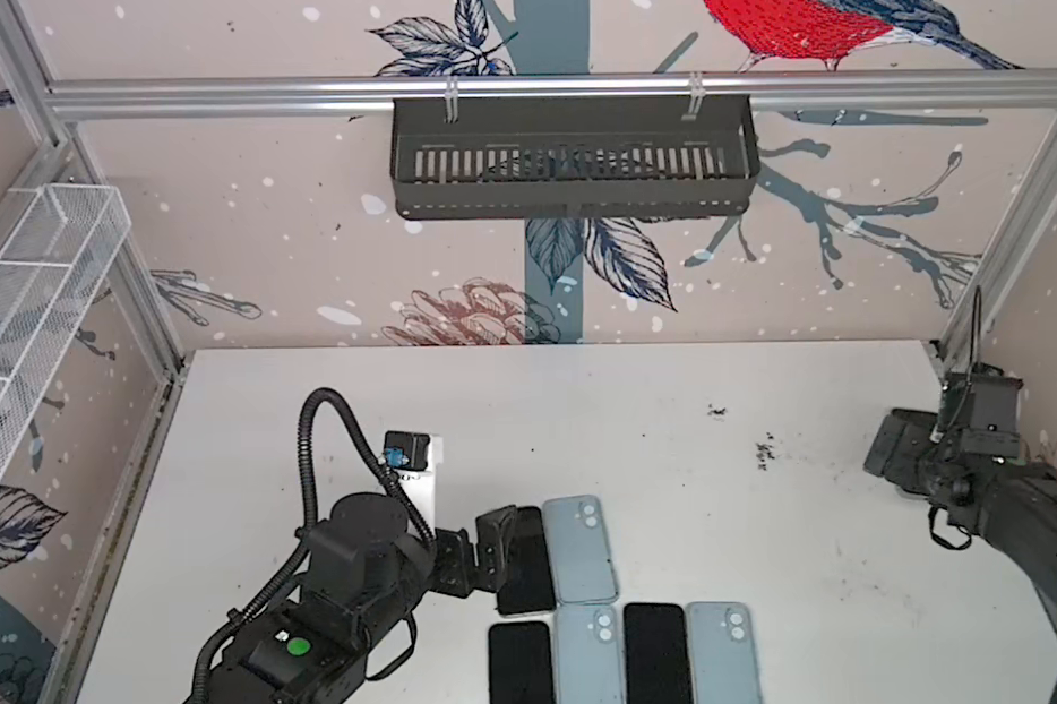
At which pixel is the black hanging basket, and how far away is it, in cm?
(497, 157), 110.2 cm
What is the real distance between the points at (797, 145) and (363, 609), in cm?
81.9
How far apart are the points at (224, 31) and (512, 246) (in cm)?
44.7
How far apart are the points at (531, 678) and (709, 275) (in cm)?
64.3
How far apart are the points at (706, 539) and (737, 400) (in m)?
0.245
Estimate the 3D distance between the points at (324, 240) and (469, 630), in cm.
57.6
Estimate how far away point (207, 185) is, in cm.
108.1
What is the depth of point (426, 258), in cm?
117.3
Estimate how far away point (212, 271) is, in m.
1.188
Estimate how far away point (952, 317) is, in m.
1.250
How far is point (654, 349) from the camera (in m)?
1.272
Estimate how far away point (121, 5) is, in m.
0.909
